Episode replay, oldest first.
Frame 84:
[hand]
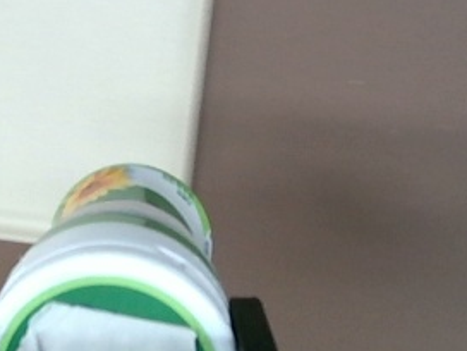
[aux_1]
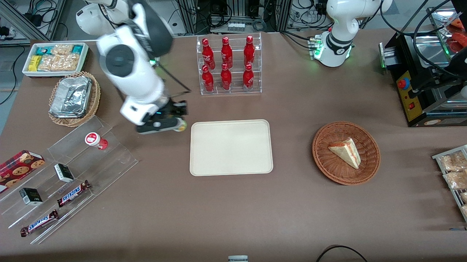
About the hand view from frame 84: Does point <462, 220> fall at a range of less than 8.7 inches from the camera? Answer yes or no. No
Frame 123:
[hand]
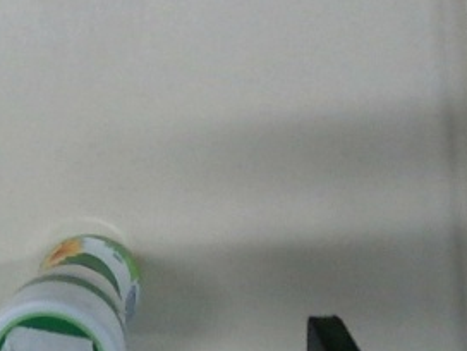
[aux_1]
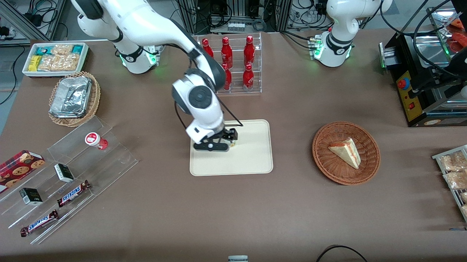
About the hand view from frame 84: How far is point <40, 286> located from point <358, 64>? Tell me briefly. Close to 15 inches.
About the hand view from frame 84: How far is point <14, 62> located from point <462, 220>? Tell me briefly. Straight line: 13 inches.
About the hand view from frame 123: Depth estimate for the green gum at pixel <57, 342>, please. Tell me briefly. It's 10 inches away.
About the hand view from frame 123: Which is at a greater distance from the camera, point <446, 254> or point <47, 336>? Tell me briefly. Point <446, 254> is the farther one.
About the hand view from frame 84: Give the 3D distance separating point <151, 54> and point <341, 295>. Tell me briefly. roughly 9 inches
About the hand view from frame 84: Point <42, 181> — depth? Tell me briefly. Depth: 19 inches.
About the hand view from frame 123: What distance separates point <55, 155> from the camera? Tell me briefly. Point <55, 155> sits about 12 inches away.
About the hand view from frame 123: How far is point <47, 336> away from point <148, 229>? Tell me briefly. They're about 4 inches apart.
